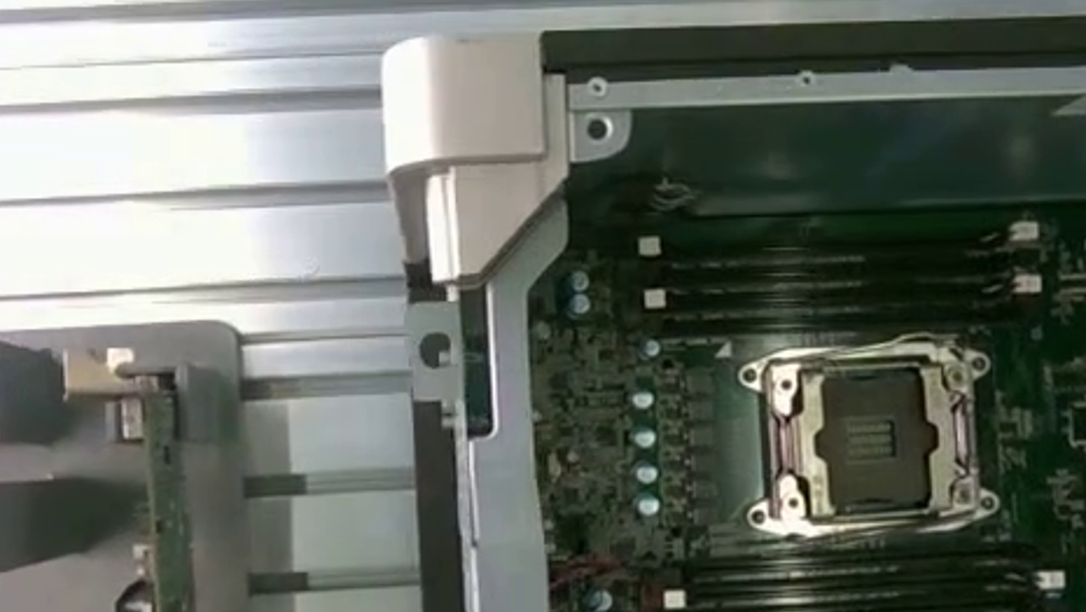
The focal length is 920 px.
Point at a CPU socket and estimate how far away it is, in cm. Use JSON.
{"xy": [872, 421], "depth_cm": 36.2}
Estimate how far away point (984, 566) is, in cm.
36.3
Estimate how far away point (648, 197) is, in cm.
33.0
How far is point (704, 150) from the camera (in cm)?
26.5
